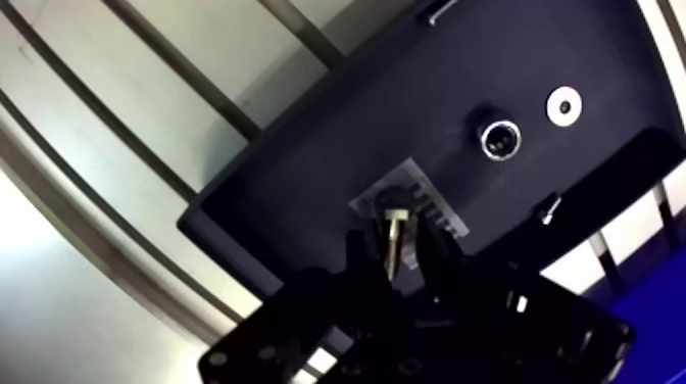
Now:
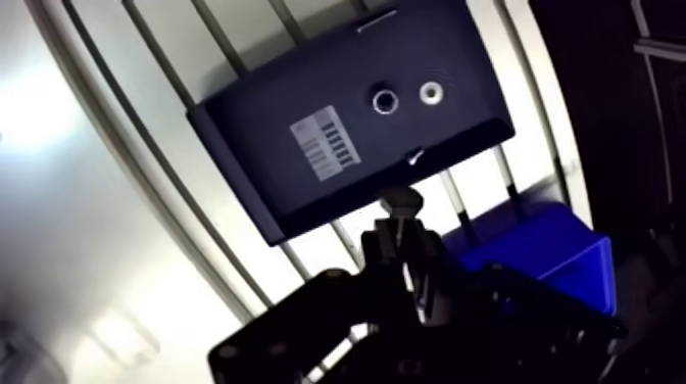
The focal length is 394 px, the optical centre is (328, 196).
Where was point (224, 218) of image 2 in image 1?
hidden
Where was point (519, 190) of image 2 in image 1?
[675, 213]
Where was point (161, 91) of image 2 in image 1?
[144, 181]
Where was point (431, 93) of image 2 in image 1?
[565, 107]
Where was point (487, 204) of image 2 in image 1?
[639, 242]
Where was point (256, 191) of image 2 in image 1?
hidden
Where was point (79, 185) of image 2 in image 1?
[89, 309]
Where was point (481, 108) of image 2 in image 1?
[635, 114]
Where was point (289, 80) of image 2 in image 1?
[331, 131]
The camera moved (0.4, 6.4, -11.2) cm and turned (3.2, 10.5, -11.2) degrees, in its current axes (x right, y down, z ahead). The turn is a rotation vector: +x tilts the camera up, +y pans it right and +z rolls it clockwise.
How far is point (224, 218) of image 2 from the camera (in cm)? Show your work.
Same point in image 1: hidden, so can't triangulate
Depth ≈ 32.9 cm
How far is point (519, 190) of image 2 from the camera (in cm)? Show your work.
Same point in image 1: (675, 213)
Lens distortion: too large to triangulate
Depth ≈ 31.4 cm
